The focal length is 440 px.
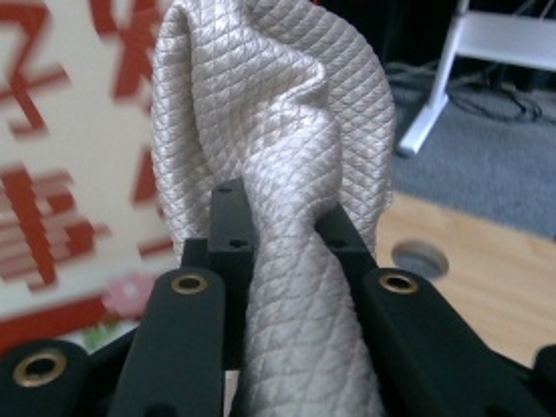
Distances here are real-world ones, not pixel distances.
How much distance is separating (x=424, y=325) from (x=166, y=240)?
115 mm

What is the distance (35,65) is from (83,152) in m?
0.030

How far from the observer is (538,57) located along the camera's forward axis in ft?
5.251

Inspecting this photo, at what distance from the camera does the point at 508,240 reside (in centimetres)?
44.2

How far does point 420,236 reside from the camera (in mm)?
440

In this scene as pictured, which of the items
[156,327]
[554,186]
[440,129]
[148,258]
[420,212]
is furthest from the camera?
[440,129]

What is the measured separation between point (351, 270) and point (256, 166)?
0.100 feet

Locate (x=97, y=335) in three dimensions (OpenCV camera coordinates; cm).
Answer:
(-7.0, 5.0, 16.5)

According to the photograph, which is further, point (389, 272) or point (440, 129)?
point (440, 129)

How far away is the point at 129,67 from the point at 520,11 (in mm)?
1927

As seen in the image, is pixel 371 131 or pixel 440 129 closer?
pixel 371 131

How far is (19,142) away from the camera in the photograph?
0.428ft

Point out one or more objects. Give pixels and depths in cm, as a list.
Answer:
- bunched cloth (272, 107): 9.6 cm

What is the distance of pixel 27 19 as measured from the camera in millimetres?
120

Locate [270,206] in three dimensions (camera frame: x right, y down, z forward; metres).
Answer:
(-0.002, 0.000, 0.088)

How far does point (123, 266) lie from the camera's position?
15.9 centimetres

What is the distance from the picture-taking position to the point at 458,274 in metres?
0.406

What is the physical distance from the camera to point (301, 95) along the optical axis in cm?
9.6
